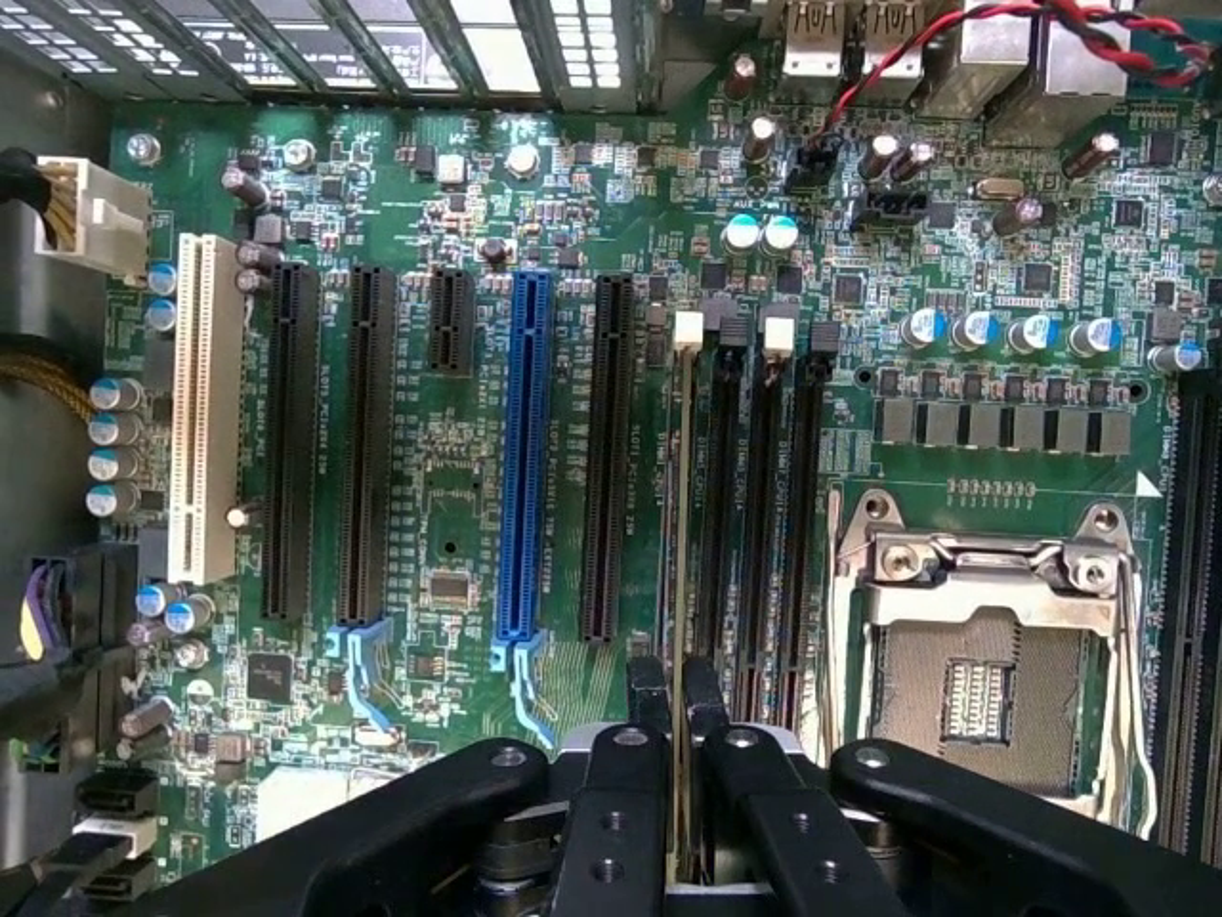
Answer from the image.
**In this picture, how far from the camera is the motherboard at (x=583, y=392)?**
About 19.1 cm.

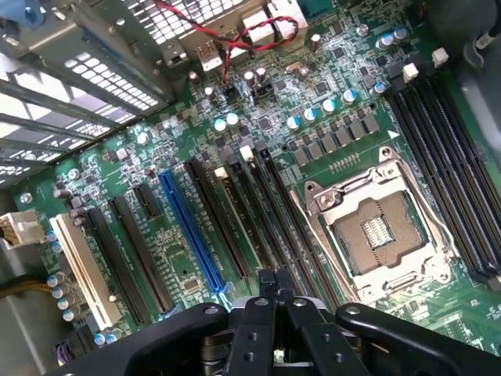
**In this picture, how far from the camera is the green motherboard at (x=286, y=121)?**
About 21.3 cm.

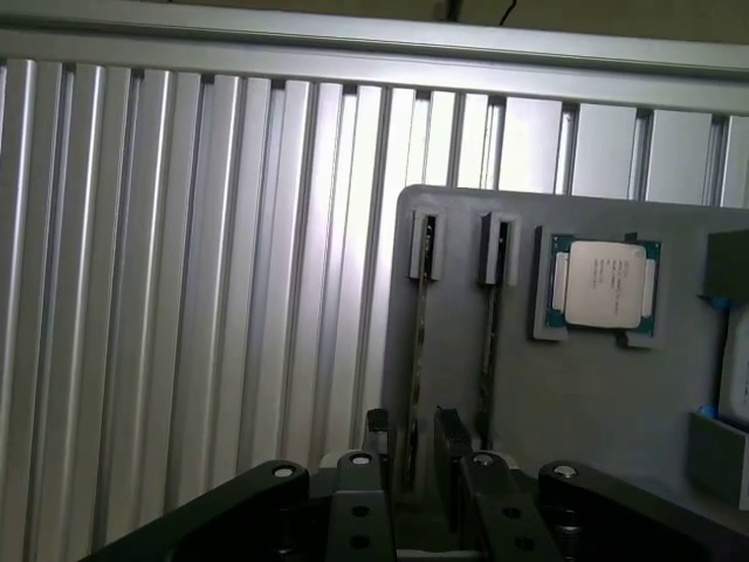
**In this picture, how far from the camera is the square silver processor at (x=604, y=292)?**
About 22.5 cm.

